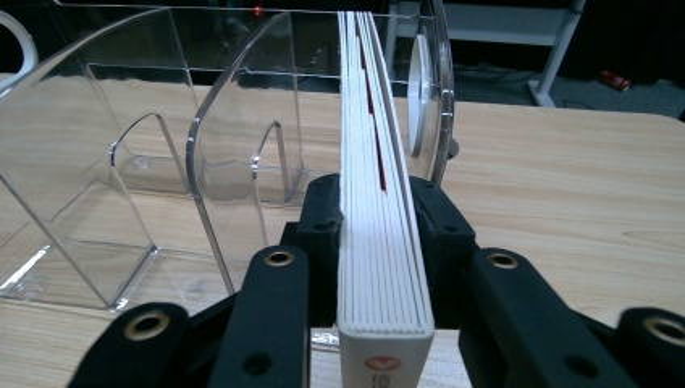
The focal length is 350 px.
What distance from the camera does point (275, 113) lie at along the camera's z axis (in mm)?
204

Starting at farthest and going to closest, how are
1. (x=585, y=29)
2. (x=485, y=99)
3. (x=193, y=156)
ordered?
(x=585, y=29)
(x=485, y=99)
(x=193, y=156)

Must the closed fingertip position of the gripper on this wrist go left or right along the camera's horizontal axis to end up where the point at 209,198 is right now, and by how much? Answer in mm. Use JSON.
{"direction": "left", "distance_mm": 57}

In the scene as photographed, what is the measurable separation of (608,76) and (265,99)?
2382mm

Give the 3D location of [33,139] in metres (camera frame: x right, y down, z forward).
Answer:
(-0.125, -0.022, 0.141)

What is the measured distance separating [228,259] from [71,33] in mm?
204

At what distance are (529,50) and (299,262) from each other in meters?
2.163

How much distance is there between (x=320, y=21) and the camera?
0.210 metres

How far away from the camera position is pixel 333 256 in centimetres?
7.6

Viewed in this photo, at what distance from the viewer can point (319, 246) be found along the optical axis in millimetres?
76

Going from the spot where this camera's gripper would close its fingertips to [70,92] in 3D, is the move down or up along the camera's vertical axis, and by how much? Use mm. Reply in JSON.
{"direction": "up", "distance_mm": 52}

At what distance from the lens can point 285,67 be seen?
0.214 metres

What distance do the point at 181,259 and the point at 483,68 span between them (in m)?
2.055

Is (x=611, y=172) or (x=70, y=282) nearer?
(x=70, y=282)

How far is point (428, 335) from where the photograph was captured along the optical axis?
0.063 m

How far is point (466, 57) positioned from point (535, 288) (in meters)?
2.142

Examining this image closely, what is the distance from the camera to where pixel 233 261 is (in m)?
0.152

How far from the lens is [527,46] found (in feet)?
5.972

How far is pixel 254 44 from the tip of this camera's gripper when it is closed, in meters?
0.099

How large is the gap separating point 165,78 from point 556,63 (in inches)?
70.00

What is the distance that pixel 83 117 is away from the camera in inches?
6.51

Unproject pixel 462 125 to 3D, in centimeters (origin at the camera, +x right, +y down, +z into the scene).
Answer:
(11.8, -6.7, 34.3)

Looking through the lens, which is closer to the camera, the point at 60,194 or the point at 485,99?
the point at 60,194

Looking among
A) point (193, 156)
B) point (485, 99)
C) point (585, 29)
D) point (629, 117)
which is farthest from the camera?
point (585, 29)

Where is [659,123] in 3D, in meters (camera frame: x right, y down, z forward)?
(0.315, -0.069, 0.346)

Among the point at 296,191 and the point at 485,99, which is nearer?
the point at 296,191

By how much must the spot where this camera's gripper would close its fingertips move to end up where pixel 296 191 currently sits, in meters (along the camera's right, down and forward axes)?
(-0.044, -0.008, 0.161)
